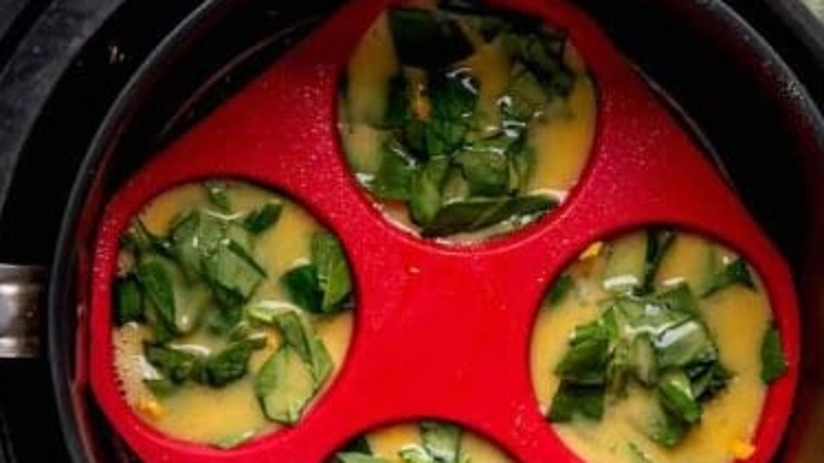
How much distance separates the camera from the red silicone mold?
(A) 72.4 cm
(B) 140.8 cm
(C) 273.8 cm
A

